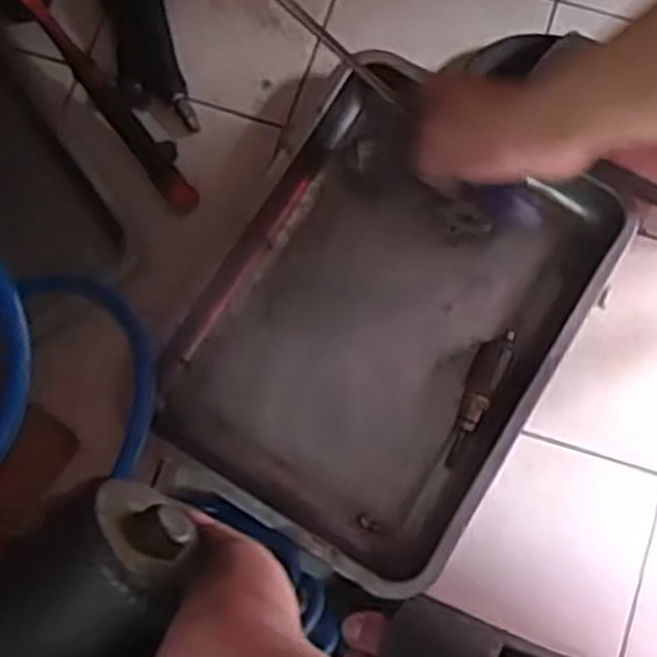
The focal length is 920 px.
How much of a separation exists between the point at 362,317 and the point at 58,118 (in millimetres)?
328

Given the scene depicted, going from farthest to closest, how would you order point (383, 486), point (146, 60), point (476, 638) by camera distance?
point (146, 60) > point (383, 486) > point (476, 638)

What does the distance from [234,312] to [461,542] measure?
0.892ft

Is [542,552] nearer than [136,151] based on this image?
Yes

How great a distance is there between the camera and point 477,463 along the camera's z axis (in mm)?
756

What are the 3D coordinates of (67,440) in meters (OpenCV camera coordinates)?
(-0.219, 0.094, 0.794)

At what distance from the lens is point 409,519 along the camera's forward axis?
0.760 metres

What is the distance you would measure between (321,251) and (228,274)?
8.4cm

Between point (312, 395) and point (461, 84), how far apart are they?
38.4 centimetres

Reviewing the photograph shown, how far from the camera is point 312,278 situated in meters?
0.817

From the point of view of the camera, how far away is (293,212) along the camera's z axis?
82.5 centimetres

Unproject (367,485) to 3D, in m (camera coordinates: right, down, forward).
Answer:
(0.032, 0.130, 0.773)

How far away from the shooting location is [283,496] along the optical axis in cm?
77.1

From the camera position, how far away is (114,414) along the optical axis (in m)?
0.792

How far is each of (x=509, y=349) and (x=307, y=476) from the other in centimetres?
19.8

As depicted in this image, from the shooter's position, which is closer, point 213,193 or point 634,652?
point 634,652

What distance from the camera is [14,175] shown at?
0.801 metres

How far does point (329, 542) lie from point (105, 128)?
1.376 ft

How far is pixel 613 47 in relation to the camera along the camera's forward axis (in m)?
0.390

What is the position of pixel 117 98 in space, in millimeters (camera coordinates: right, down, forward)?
(-193, -210, 846)

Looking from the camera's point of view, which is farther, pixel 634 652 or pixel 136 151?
pixel 136 151

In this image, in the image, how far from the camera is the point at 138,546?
0.269 m

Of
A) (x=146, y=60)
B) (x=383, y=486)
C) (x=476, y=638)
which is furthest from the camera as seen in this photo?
(x=146, y=60)
